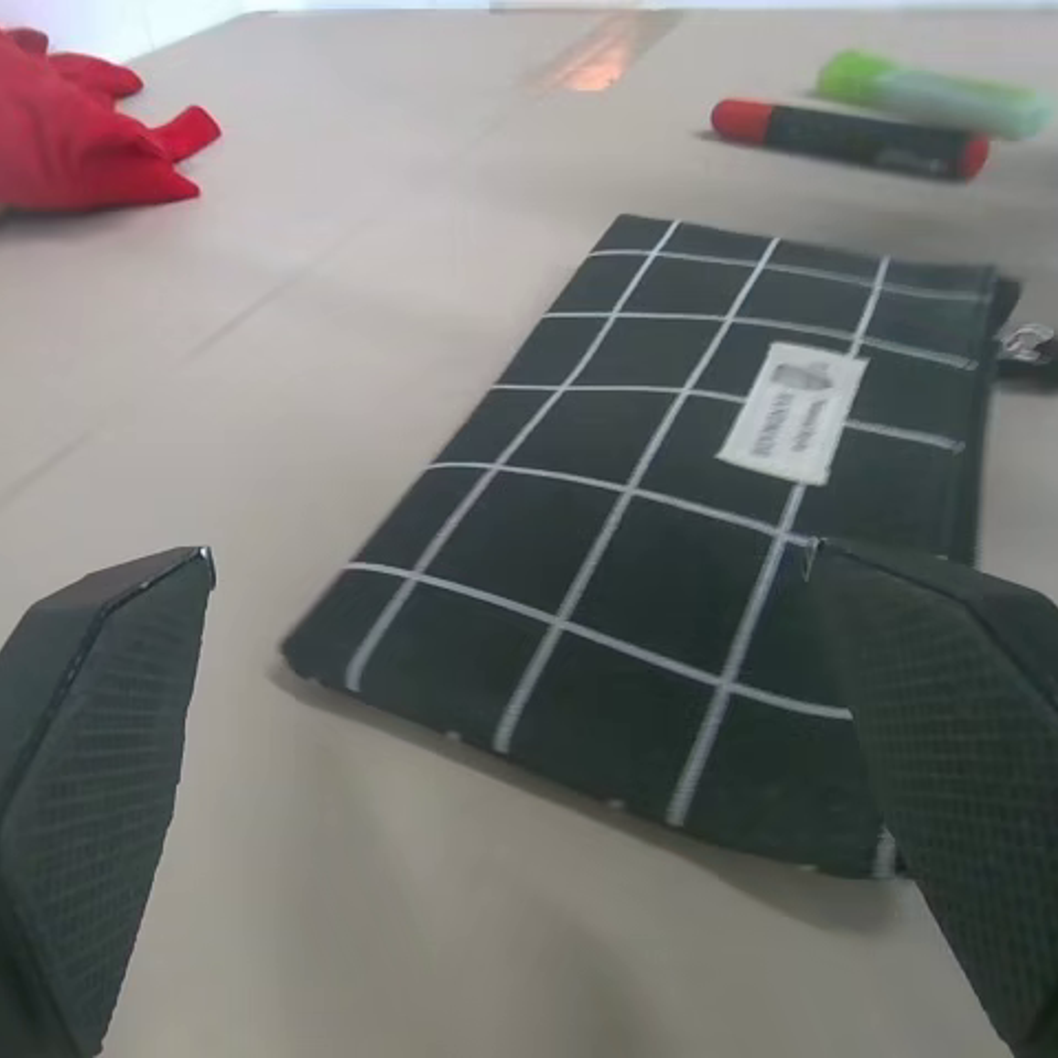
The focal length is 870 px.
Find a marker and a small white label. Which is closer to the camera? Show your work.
Marker: at (845, 137), depth ≈ 38.9 cm
Small white label: at (785, 430), depth ≈ 21.5 cm
Compare the depths: 21.5 < 38.9
Closer to the camera: small white label
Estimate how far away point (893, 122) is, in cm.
38.0
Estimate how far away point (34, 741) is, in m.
0.061
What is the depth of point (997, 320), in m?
0.252
